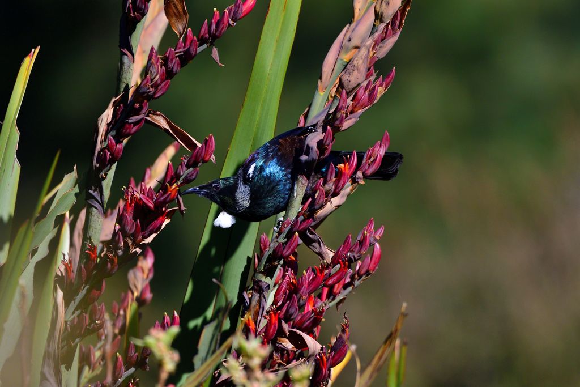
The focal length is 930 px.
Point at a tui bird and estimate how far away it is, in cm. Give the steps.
Location: (275, 178)
Endpoints: (183, 194), (401, 154)
Span in the image = √((401 - 183)² + (194 - 154)²) = 222 px
Physical span ≈ 29.0 cm
Distance = focal length × physical span / span in the image = 930 × 29.0 / 222 = 121.5 cm
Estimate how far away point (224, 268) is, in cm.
111.8
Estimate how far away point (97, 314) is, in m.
1.023
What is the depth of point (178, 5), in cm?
107.9
